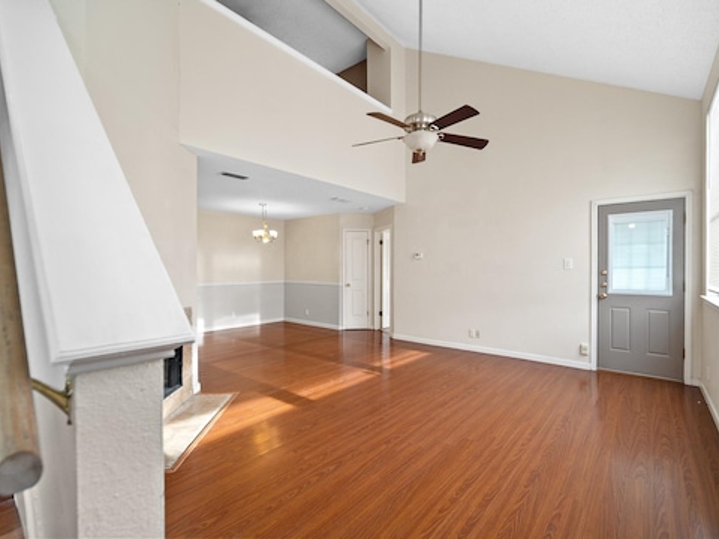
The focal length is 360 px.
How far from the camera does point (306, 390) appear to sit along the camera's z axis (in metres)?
3.73

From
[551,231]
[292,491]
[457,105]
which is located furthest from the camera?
[457,105]

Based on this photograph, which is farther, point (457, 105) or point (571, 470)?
point (457, 105)

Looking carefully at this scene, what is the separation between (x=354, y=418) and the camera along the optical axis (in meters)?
3.01

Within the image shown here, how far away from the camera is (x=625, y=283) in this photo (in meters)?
3.95

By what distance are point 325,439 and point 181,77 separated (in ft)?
10.7

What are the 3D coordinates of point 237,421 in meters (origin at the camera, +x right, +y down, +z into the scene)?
(-0.98, 1.25, 3.03)

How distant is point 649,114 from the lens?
3719 millimetres

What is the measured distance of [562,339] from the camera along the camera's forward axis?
436cm

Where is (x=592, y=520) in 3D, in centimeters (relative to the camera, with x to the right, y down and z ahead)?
(119, 128, 172)

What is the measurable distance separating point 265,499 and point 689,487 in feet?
7.95

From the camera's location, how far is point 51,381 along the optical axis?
2.17ft

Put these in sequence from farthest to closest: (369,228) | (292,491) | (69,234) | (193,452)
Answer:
(369,228)
(193,452)
(292,491)
(69,234)

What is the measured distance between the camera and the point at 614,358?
4.03 m

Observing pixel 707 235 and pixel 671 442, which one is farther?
pixel 707 235

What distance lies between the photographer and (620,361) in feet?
13.1

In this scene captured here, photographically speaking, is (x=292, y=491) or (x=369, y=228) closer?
(x=292, y=491)

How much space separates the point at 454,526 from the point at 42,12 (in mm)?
2617

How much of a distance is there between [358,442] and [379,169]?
3935mm

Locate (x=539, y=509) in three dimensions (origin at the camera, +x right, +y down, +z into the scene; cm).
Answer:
(97, 127, 182)

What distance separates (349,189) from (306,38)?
2.88 meters

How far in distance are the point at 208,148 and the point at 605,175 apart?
14.3ft

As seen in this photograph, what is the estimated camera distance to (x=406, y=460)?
2.35 meters
